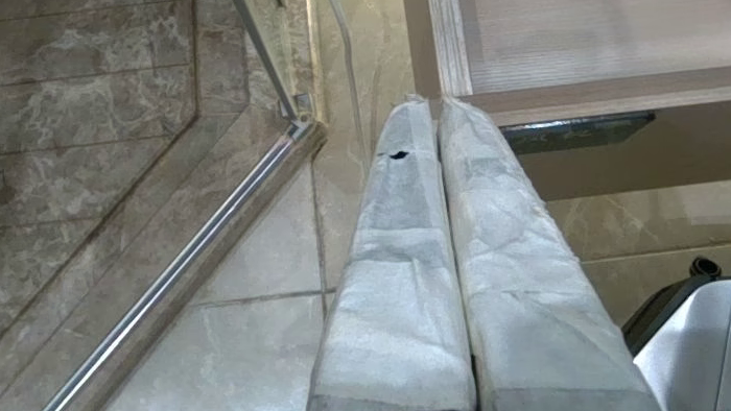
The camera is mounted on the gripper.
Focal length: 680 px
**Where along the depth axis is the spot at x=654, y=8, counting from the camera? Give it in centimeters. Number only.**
47.9

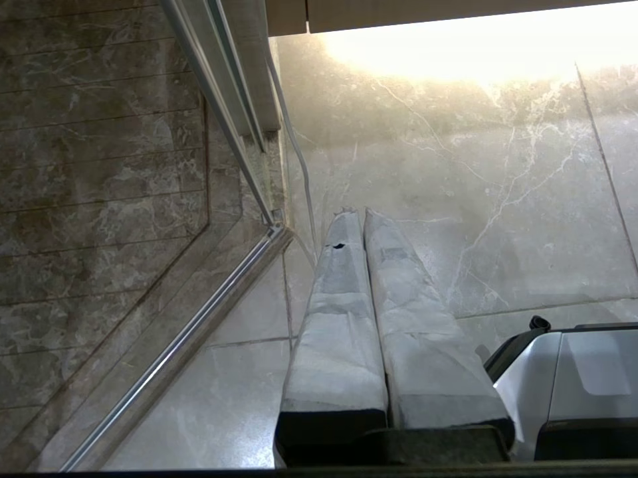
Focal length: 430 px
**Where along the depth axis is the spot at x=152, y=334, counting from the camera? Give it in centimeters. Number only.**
64.9

